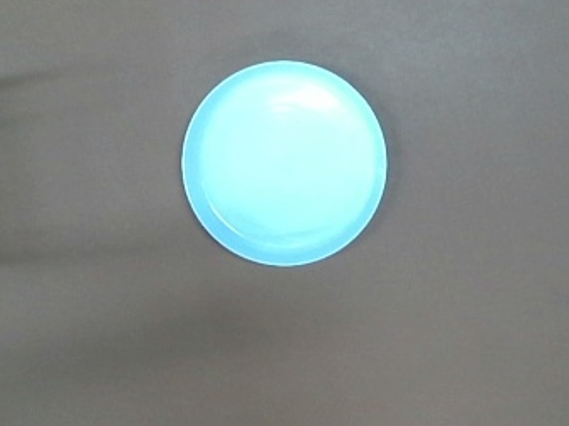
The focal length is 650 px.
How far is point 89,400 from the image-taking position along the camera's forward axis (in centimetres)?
63.8

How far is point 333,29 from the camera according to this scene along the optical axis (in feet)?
1.901

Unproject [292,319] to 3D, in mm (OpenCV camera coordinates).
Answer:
(8, 102, 620)

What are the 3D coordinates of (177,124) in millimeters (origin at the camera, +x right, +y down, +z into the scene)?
(-98, -80, 597)

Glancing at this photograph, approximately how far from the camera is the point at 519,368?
0.620 m

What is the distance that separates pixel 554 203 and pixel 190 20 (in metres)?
0.372

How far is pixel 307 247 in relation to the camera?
0.601 meters

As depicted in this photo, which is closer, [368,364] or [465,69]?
[465,69]

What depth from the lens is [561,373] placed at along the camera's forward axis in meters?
0.619

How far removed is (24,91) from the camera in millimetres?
596

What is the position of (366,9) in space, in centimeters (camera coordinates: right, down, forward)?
(7.3, -18.1, 57.6)

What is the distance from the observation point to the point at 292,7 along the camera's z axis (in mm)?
578

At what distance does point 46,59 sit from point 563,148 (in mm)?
477

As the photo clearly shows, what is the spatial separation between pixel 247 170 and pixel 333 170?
0.078 m

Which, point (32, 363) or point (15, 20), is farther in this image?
point (32, 363)

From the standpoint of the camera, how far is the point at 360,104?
1.895 ft

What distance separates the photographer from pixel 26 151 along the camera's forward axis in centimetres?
60.4

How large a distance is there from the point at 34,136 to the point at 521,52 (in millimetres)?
448

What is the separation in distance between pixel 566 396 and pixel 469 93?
1.019 ft

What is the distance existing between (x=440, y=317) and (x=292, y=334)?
142mm
